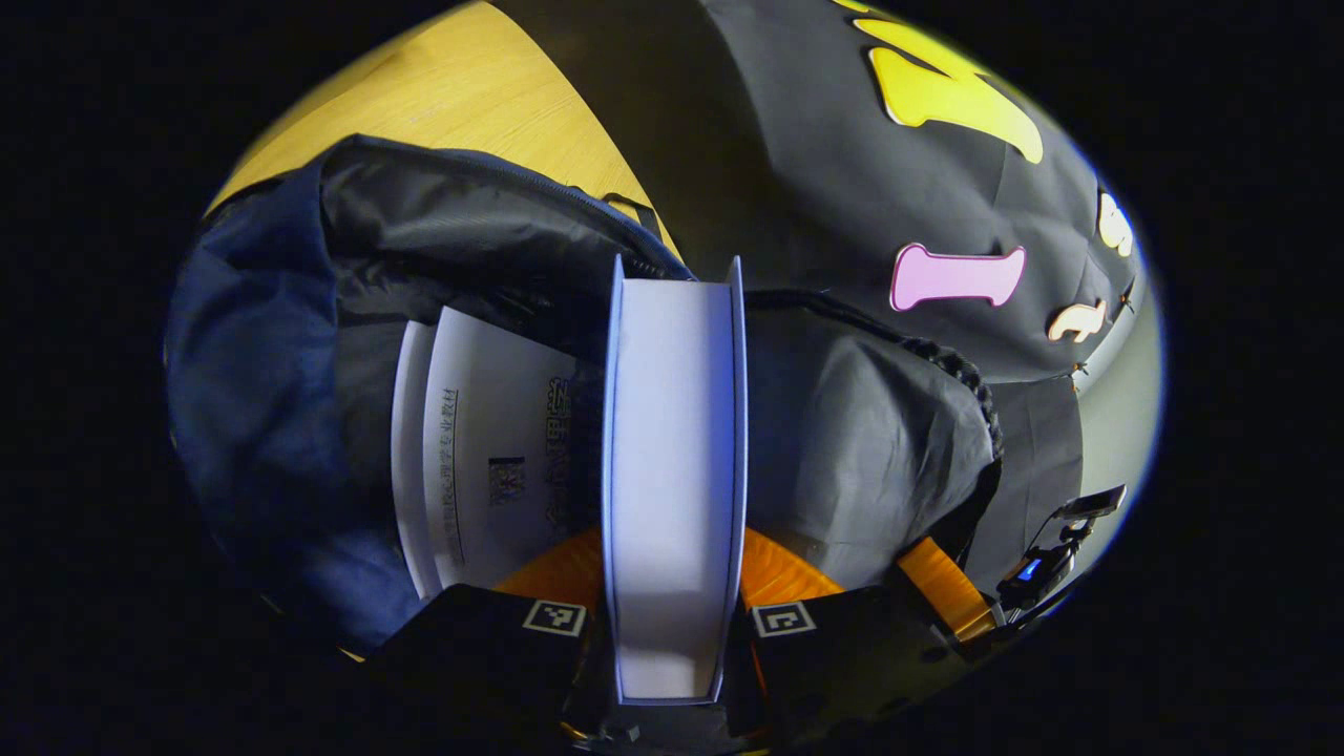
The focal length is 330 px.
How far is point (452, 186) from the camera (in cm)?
8.5
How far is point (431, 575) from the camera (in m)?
0.087
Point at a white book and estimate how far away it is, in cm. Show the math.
Pixel: (674, 439)
Endpoints: (604, 480), (745, 482)
Span in the image = sqrt((745 - 604)^2 + (482 - 480)^2) = 141 px
Real span: about 4.2 cm
Depth = focal length * real span / span in the image = 330 * 4.2 / 141 = 9.8 cm
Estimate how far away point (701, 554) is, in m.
0.089
